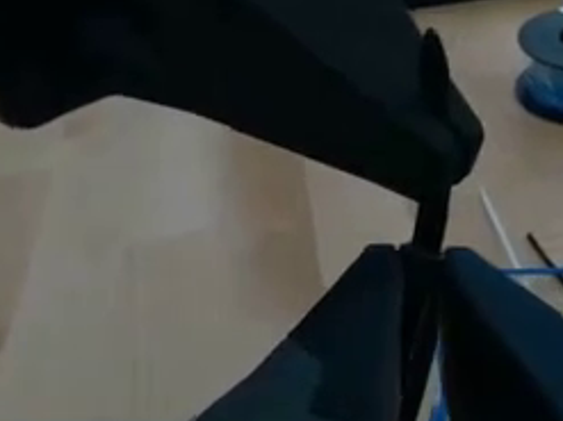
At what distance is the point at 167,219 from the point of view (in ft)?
1.153

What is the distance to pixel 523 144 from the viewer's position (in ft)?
1.172

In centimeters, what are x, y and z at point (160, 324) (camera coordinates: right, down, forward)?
(-4.7, 4.5, 30.4)

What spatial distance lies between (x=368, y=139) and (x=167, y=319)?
21.3 centimetres

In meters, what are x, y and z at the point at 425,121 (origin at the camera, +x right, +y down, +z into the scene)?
(0.021, -0.013, 0.106)

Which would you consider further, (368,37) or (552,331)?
(368,37)

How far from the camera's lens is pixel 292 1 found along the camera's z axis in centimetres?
10.2

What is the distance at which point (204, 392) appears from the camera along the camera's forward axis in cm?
27.6

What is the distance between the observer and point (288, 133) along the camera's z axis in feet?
0.376

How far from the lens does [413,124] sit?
0.344 ft

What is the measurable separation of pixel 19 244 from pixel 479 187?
216 mm

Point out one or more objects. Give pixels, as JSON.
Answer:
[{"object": "thin black ziptie", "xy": [422, 230]}]

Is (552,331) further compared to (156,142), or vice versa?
(156,142)

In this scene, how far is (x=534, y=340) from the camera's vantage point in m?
0.073

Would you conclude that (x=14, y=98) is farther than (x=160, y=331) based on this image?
No

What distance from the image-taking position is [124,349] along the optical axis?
0.973 ft

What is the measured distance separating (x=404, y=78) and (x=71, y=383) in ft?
0.730

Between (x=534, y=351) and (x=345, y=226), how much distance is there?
0.857 feet
